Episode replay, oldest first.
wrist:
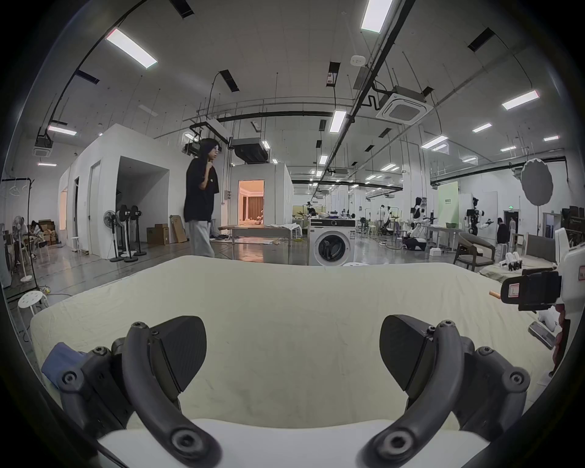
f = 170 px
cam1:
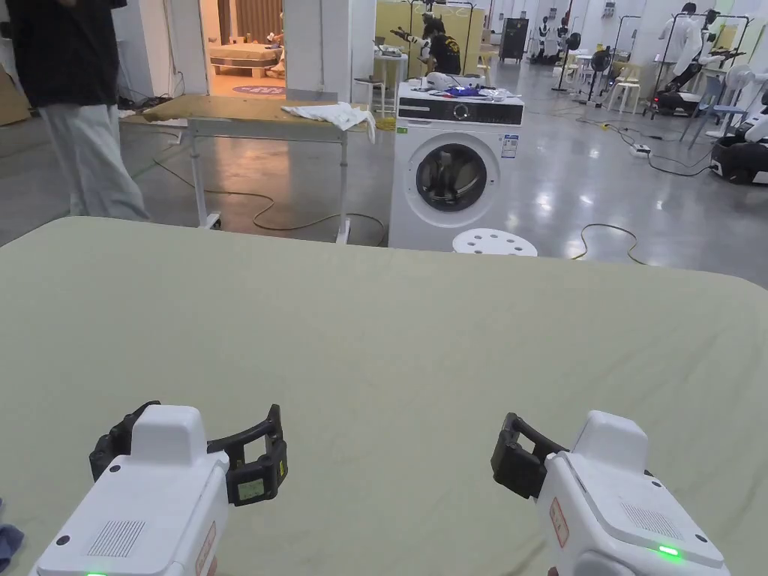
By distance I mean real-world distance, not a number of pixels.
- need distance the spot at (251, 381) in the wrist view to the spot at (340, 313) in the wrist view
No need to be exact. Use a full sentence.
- Measured point to point, the spot at (251, 381) in the wrist view and the spot at (340, 313) in the wrist view are 0.3 m apart.
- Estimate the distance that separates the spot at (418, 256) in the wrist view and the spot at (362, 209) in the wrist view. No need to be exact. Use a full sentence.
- From the spot at (418, 256) in the wrist view to the spot at (362, 209) in the wrist view it is 4.7 m.
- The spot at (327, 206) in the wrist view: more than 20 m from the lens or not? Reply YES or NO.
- NO
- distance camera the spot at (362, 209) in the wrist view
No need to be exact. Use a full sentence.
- From where the picture was taken, the spot at (362, 209) in the wrist view is about 7.9 m away.
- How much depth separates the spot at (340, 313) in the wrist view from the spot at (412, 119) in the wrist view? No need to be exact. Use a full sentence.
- The front-to-back separation from the spot at (340, 313) in the wrist view back to the spot at (412, 119) in the wrist view is 2.3 m.
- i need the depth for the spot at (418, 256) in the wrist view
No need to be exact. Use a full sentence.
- The distance between the lens and the spot at (418, 256) in the wrist view is 3.6 m.
